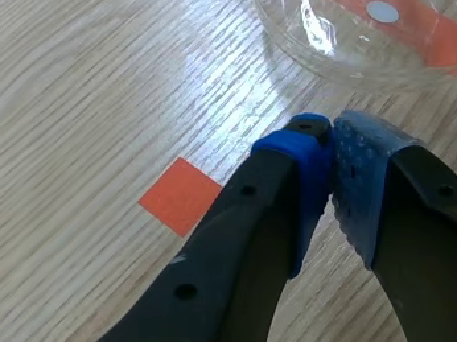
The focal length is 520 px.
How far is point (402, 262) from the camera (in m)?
0.098
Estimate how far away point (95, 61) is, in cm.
19.2
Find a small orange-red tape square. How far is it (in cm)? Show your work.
Pixel: (182, 196)
Opposite edges: (161, 221), (200, 171)
Apparent size = √((200 - 161)² + (221 - 171)²) = 63 px
Actual size ≈ 2.0 cm
Distance = focal length · actual size / apparent size = 520 · 2.0 / 63 = 16.5 cm
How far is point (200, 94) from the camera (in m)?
0.182
